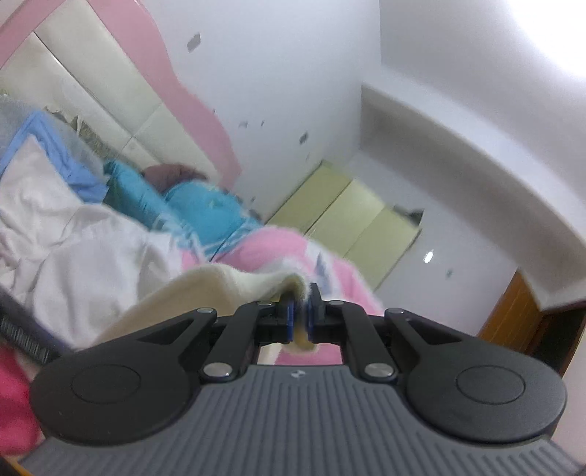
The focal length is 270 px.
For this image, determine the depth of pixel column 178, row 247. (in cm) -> Roughly 38.5 centimetres
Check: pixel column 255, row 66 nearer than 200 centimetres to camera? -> Yes
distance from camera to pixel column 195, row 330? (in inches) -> Roughly 3.0 inches
